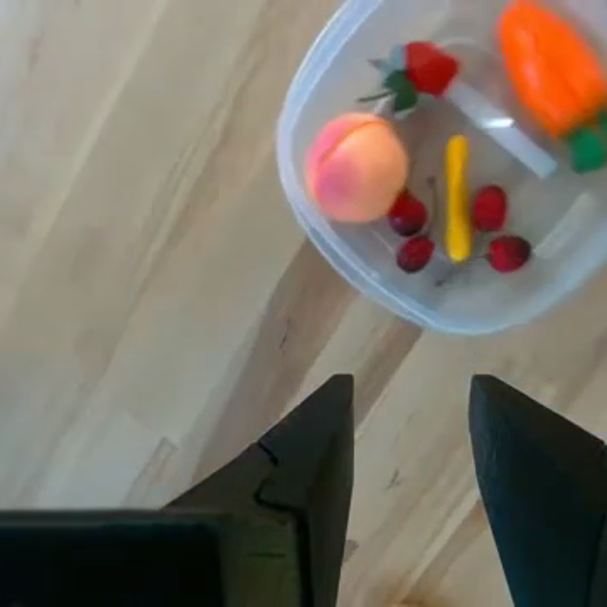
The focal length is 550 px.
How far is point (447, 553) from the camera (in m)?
0.359
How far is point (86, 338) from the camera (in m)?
0.347
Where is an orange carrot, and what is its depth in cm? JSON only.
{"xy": [553, 63], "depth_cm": 25.4}
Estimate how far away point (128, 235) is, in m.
0.333
